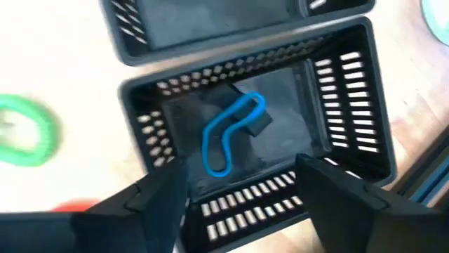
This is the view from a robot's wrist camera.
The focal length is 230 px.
Gripper-to-black slotted basket seen at column 321, row 63 alignment offset, please.
Right: 6.7 centimetres / up: 3.8 centimetres
How far does the hand have to reach forward to get level with the black slotted basket seen at column 321, row 63?
Around 9.1 centimetres
